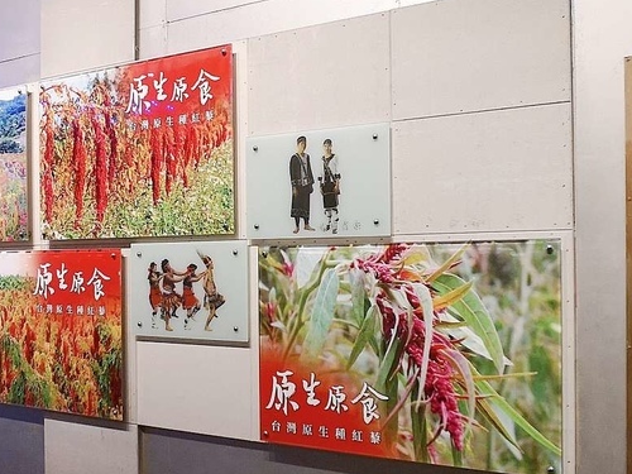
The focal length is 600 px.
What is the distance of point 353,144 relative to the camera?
7.81 feet

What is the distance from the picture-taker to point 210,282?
2657 mm

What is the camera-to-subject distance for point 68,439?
9.92 feet

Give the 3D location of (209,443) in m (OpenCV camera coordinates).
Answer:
(-0.49, 0.95, 2.68)

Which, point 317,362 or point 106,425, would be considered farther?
point 106,425

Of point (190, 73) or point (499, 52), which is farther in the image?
point (190, 73)

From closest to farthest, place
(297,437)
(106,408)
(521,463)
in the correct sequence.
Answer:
(521,463)
(297,437)
(106,408)

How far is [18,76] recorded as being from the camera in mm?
3320

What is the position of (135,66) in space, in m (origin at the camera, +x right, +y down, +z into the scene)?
(-0.86, -0.80, 2.86)

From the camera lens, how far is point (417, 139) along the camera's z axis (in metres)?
2.29

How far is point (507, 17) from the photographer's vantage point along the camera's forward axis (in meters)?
2.18

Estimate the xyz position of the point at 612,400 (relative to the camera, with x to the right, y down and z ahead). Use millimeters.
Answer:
(997, 555, 2017)

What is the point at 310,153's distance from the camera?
2456 mm

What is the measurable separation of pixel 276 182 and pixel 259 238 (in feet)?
0.81

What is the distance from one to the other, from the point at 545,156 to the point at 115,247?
1.99 m

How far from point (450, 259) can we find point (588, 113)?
674 millimetres

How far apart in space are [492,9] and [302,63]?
759mm

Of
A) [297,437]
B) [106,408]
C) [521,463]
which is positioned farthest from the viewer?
[106,408]

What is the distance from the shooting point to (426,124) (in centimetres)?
228

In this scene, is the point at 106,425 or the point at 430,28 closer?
the point at 430,28

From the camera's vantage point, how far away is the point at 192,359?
2.69 meters

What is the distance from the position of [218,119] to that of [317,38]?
0.55 meters

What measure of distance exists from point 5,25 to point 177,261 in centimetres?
182
